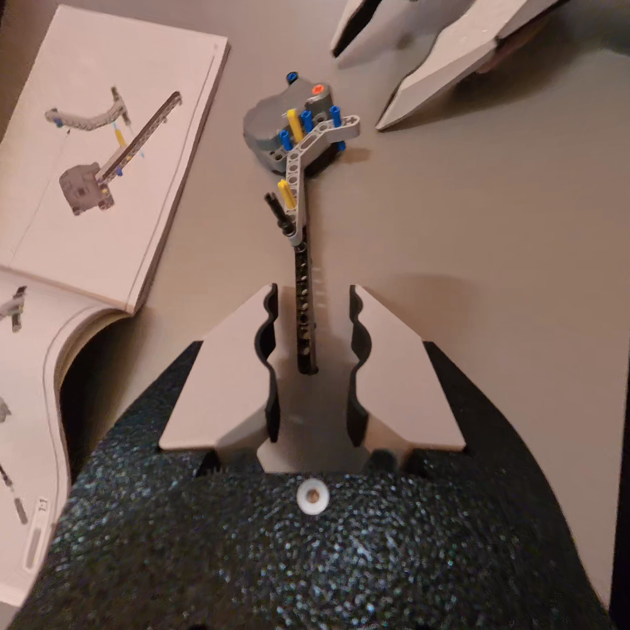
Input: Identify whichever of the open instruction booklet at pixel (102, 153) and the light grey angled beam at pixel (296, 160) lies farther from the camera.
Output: the open instruction booklet
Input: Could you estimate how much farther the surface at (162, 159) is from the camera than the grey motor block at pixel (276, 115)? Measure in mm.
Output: approximately 26 millimetres
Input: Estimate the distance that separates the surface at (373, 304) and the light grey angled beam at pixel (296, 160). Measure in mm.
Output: approximately 92 millimetres
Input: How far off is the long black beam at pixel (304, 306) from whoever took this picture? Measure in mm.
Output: approximately 134 millimetres
